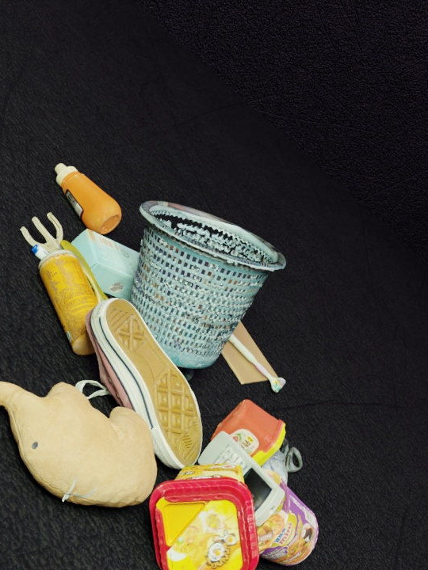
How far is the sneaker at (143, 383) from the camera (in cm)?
93.2
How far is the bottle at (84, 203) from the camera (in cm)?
124.1
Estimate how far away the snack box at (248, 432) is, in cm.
107.0
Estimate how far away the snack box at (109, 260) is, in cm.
115.9
